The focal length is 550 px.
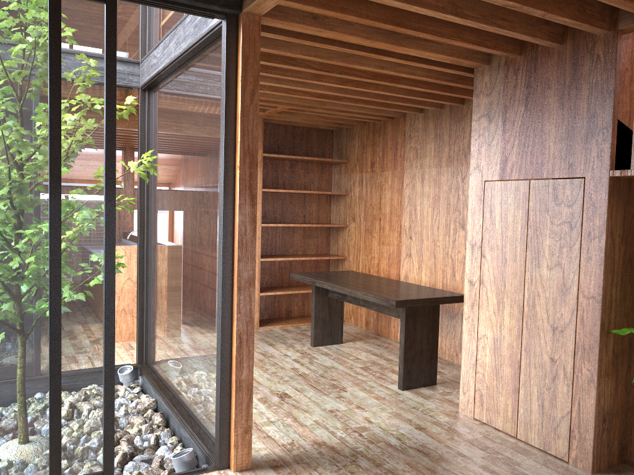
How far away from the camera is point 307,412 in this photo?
11.9ft

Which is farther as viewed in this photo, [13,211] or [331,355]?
[331,355]

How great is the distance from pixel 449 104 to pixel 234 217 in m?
2.78

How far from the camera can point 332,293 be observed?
530 centimetres

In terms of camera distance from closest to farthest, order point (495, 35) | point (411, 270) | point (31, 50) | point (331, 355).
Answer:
point (31, 50) → point (495, 35) → point (331, 355) → point (411, 270)

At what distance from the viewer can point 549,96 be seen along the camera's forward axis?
310 cm

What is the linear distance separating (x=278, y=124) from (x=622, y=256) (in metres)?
4.21

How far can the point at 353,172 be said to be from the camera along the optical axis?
20.9ft

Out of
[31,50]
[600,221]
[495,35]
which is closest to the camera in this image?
[31,50]

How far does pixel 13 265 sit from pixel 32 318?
0.24 meters

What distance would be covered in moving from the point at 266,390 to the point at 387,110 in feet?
9.71

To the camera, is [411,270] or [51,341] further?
[411,270]

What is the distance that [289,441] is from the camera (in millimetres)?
3177

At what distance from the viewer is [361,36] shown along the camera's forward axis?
3.00 meters

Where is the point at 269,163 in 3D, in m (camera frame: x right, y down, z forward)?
(-0.66, -0.89, 6.35)

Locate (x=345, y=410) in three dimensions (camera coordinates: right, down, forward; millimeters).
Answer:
(129, 1145, 3685)

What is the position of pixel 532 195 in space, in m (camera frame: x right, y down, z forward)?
(1.20, -0.27, 3.20)

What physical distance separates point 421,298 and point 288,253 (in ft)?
9.19

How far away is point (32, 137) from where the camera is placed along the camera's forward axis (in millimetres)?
2275

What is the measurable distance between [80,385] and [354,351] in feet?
10.1

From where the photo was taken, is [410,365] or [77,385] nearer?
[77,385]

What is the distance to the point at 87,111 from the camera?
2416mm

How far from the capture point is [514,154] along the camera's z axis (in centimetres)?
331
